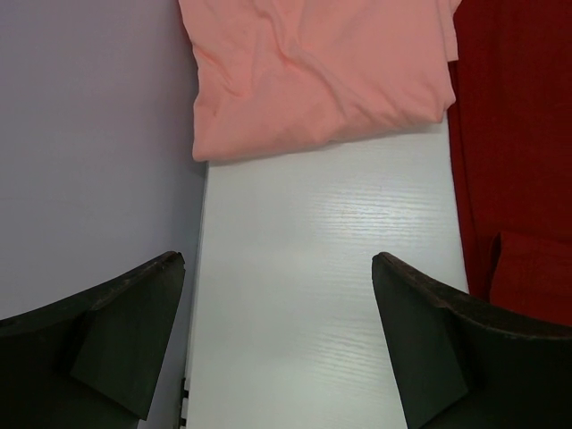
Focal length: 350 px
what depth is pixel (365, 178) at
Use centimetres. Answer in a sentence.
Pixel (365, 178) is at a depth of 31.7 centimetres.

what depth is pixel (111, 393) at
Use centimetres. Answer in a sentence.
Pixel (111, 393) is at a depth of 9.2 centimetres.

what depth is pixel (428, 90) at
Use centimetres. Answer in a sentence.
Pixel (428, 90) is at a depth of 27.5 centimetres.

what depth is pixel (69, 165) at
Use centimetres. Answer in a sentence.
Pixel (69, 165) is at a depth of 24.9 centimetres.

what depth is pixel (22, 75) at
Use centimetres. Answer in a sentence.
Pixel (22, 75) is at a depth of 21.5 centimetres.

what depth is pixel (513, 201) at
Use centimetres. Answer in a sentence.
Pixel (513, 201) is at a depth of 27.7 centimetres.

